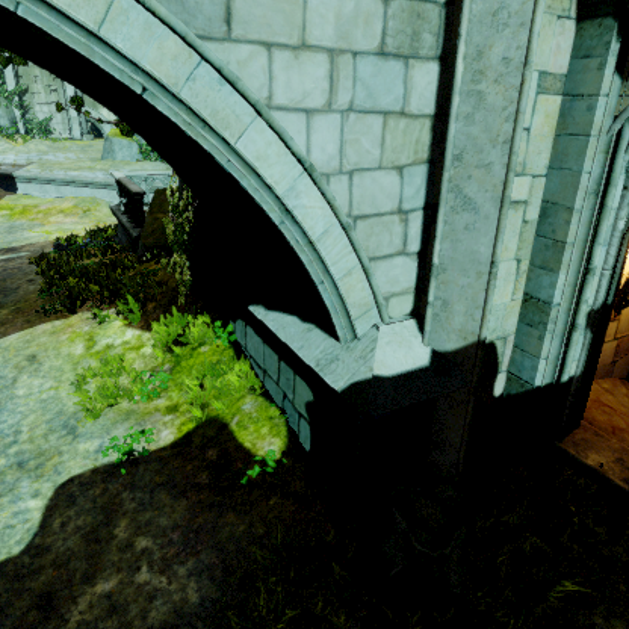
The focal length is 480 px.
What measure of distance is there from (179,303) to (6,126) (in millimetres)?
32388

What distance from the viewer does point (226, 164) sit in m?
3.66

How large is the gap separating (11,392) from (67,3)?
6024 millimetres

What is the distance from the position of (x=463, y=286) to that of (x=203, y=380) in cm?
398

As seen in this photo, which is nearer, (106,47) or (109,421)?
(106,47)

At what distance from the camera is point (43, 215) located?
694 inches

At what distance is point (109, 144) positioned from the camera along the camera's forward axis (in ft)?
76.5

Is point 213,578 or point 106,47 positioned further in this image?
point 213,578

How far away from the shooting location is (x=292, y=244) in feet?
13.7

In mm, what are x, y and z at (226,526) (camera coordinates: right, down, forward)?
(-901, 2176, 5014)

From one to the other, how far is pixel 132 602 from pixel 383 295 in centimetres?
366

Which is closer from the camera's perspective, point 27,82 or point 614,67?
point 614,67

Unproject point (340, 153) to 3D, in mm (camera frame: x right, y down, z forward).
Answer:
(224, -1338, 3988)

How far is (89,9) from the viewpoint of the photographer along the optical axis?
2839 millimetres

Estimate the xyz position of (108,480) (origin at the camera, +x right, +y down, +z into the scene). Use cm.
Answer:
(-240, 192, 570)

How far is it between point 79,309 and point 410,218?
679 centimetres

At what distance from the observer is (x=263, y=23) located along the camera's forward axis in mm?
3336

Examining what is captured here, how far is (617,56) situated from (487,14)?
1438mm

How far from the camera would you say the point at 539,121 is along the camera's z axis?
457 centimetres

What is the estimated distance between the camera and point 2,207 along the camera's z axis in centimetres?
1791

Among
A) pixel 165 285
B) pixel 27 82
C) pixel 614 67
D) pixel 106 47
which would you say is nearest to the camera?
pixel 106 47

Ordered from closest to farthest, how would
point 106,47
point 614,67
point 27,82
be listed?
1. point 106,47
2. point 614,67
3. point 27,82

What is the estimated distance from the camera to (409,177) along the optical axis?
4398 mm
